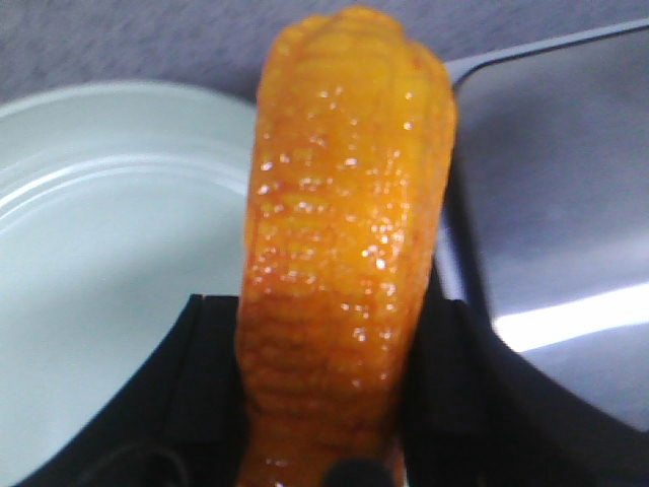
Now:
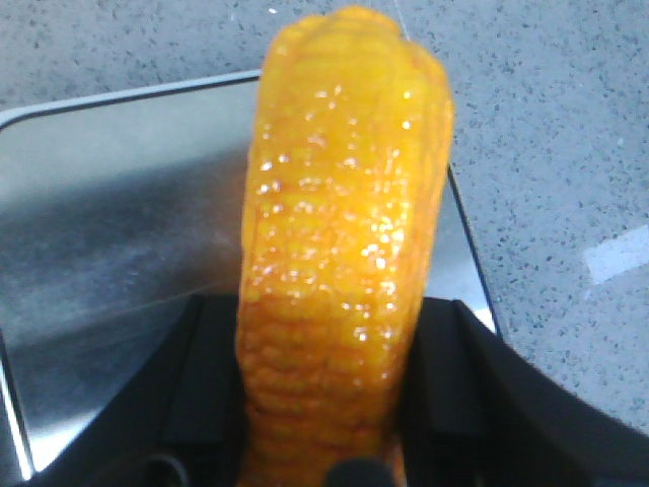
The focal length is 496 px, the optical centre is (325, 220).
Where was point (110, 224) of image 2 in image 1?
[520, 148]
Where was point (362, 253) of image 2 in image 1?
moved
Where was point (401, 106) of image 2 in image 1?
moved
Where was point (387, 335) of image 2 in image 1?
moved
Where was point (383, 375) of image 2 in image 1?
moved
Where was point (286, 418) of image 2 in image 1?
moved
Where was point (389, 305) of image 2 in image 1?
moved
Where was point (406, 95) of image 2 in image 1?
moved
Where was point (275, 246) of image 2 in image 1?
moved
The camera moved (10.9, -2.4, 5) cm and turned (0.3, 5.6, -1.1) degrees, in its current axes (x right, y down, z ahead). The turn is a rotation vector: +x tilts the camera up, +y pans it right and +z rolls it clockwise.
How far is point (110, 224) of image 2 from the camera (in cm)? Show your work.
Same point in image 1: (520, 148)
Lens distortion: small
Without the rotation = (520, 148) rotated by (-0.3, -5.6, 1.1) degrees = (467, 156)
Disparity in x = 467 - 110 = 357 px
Pixels from centre = 467 - 325 = 142 px
Depth = (focal length · move right - pixels from centre · move ahead) / disparity = (496 · 10.9 - 142 · 5) / 357 = (5406.4 - 710) / 357 = 4696.4 / 357 = 13.2 cm
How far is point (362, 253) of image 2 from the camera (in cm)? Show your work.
Same point in image 1: it moved, so can't triangulate
Depth by eye ≈ 8.7 cm
